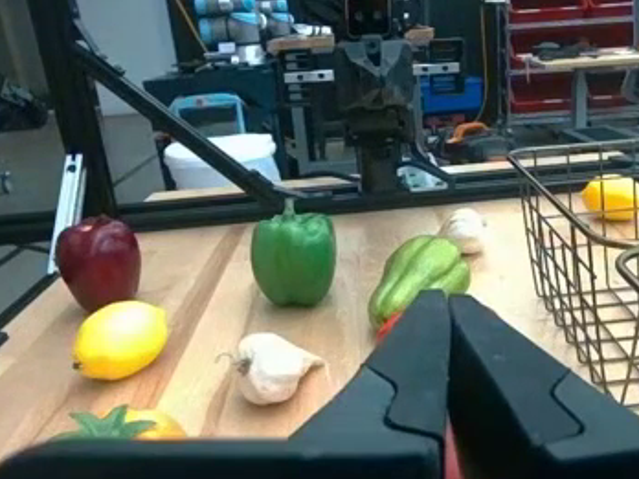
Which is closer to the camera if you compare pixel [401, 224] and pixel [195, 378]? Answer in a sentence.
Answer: Pixel [195, 378] is nearer.
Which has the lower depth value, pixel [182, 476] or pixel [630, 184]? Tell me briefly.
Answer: pixel [182, 476]
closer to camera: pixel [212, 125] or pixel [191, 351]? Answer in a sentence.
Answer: The closer one is pixel [191, 351].
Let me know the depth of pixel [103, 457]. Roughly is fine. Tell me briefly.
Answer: About 37 millimeters.
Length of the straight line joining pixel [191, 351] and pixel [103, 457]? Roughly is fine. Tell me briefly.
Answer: Best guess: 466 millimeters.
